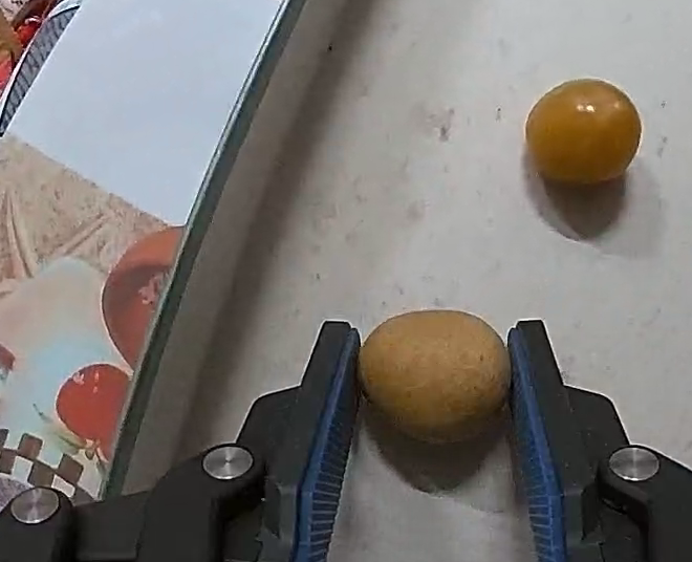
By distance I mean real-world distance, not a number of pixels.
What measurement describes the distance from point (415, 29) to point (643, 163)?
0.202ft

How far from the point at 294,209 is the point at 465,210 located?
0.037 m

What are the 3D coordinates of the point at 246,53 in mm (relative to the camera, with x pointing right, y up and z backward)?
(-25, 54, -149)

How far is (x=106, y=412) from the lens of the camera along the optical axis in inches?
5.53

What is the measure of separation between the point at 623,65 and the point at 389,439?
101mm

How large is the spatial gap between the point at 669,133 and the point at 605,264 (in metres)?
0.036

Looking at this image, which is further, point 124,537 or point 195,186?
point 195,186

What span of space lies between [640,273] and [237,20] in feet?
0.370

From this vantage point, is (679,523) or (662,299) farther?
(662,299)

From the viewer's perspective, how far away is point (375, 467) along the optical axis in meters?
0.130

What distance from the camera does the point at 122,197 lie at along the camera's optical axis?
5.78 inches

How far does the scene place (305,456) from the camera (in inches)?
3.36

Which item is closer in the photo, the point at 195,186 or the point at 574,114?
the point at 574,114

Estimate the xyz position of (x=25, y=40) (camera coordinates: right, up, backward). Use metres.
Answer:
(-0.188, 0.127, -0.320)

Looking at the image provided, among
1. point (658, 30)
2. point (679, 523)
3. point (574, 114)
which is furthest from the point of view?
point (658, 30)

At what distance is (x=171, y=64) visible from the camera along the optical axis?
15.0cm

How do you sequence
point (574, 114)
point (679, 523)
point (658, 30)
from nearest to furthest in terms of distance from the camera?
1. point (679, 523)
2. point (574, 114)
3. point (658, 30)

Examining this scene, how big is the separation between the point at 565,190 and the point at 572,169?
13mm

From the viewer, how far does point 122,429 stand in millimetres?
103

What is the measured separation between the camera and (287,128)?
5.42 inches

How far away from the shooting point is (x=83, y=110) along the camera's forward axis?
0.151 meters

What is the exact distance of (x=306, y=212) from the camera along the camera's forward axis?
0.138m

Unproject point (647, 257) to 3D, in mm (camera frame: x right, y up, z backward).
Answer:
(65, 4, -130)
